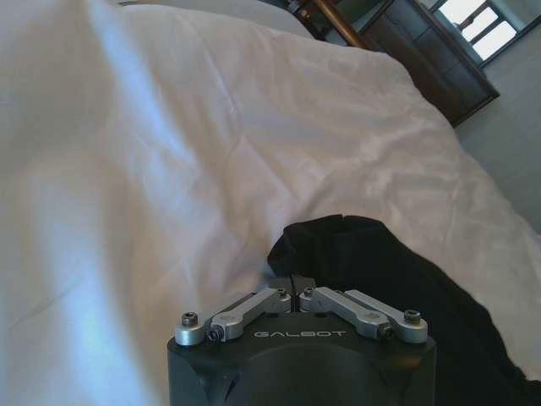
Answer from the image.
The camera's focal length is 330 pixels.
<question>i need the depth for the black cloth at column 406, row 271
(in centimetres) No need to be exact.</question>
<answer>Around 32 cm.</answer>
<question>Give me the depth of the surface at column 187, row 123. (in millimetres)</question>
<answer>The depth is 276 mm.</answer>
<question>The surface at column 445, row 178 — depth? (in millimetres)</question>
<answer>I'd estimate 790 mm.</answer>
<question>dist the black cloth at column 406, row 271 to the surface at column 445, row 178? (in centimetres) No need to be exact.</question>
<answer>Around 57 cm.</answer>
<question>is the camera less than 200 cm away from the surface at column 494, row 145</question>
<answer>no</answer>
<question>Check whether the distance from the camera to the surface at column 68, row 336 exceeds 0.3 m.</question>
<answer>no</answer>
